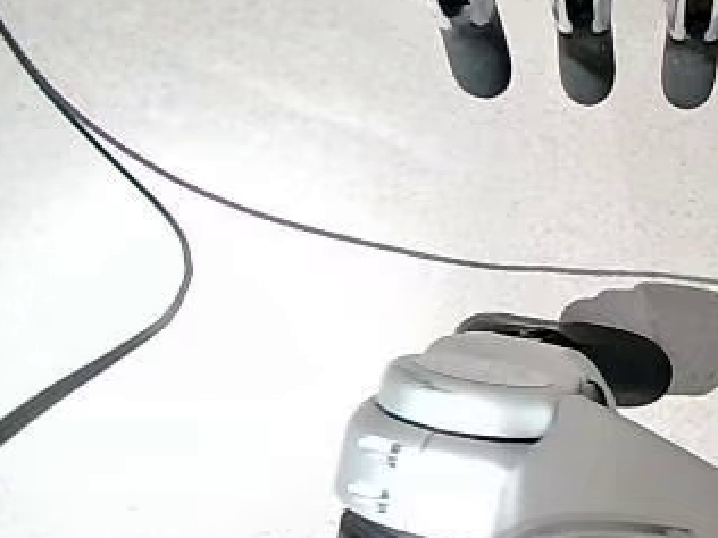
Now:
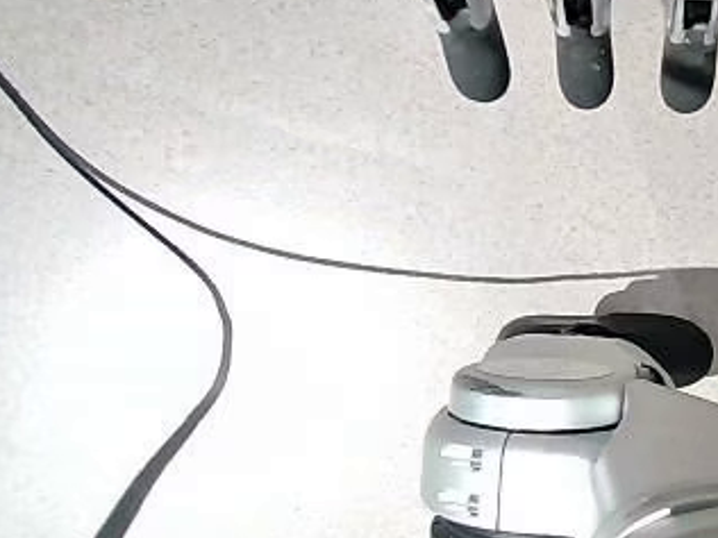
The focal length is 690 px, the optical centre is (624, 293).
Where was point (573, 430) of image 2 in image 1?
[497, 437]
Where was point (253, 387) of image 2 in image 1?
[200, 349]
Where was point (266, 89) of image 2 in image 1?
[253, 51]
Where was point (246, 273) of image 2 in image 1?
[215, 227]
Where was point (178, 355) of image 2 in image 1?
[128, 307]
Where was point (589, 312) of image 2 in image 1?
[554, 316]
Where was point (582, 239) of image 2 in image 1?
[555, 241]
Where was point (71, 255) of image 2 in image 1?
[32, 193]
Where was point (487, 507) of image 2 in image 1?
[397, 506]
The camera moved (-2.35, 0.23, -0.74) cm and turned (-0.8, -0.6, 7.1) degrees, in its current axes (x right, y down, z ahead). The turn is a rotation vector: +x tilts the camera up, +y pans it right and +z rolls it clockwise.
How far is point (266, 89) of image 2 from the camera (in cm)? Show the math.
Same point in image 1: (253, 51)
Lens distortion: small
Without the rotation = (253, 51) rotated by (0.8, 0.6, -7.1) degrees = (233, 89)
Parallax in x = 233 − 266 = -33 px
Pixels from centre = 233 − 624 = -391 px
Depth = (focal length × move right − pixels from centre × move ahead) ÷ parallax = (690 × (-2.35) − (-391) × (-0.74)) ÷ (-33) = (-1621.5 − 289.34) ÷ (-33) = -1910.84 ÷ (-33) = 57.9 cm
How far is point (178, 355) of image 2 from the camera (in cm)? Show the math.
Same point in image 1: (128, 307)
Lens distortion: too large to triangulate
Estimated depth ≈ 59.2 cm
